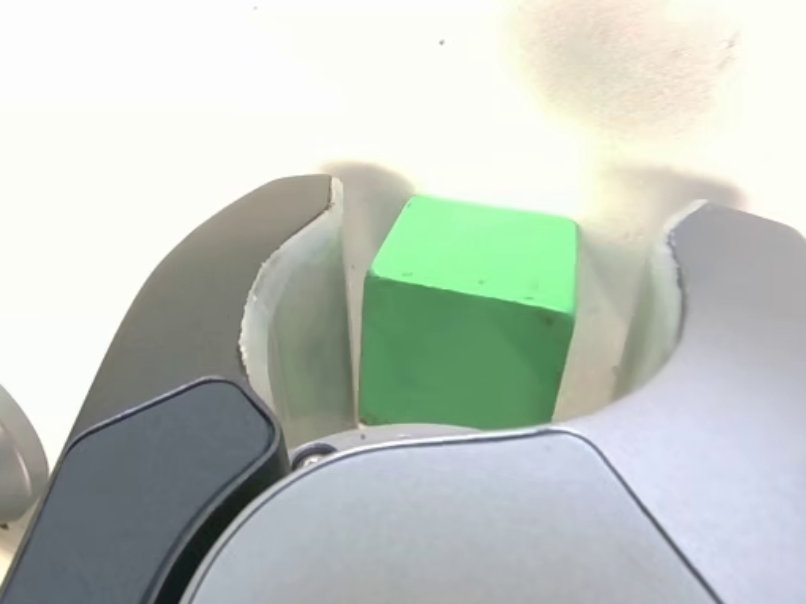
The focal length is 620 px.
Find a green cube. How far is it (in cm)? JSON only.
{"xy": [470, 298], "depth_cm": 11.8}
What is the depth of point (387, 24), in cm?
14.1
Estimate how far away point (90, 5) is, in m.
0.163
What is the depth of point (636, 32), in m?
0.126
